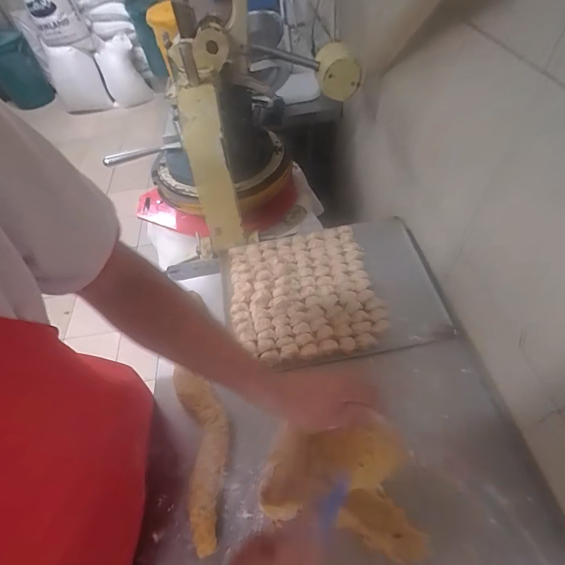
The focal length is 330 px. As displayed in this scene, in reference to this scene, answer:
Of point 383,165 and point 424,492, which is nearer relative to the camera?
point 424,492

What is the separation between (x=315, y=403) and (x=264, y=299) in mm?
303

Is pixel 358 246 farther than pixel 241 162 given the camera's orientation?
No

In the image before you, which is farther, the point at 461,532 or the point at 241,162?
the point at 241,162

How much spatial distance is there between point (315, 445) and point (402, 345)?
277mm

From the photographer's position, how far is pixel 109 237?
1.021 feet

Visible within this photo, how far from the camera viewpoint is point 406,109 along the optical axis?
0.87 metres

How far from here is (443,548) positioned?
0.47 m

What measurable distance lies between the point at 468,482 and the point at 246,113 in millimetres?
952

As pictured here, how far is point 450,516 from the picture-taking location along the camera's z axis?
0.49 meters

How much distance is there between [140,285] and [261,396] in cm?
21.0

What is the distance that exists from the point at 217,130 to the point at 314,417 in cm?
56.0

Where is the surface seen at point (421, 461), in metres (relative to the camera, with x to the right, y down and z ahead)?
(0.220, 0.285, 0.527)

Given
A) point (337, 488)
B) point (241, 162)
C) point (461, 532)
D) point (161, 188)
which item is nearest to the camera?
point (337, 488)

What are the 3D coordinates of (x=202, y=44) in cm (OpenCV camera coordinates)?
(-17.0, -50.5, 70.2)

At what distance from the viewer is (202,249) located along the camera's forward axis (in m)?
0.83

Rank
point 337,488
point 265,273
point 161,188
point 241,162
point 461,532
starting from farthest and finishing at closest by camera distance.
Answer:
point 241,162 → point 161,188 → point 265,273 → point 461,532 → point 337,488

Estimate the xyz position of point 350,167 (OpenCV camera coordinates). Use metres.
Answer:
(0.269, -0.457, 1.314)

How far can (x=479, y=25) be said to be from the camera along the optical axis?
1.672ft

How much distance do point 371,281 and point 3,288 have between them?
0.62 metres

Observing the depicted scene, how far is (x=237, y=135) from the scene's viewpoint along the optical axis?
3.253 feet

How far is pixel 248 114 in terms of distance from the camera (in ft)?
2.99

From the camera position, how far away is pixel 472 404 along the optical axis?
566mm
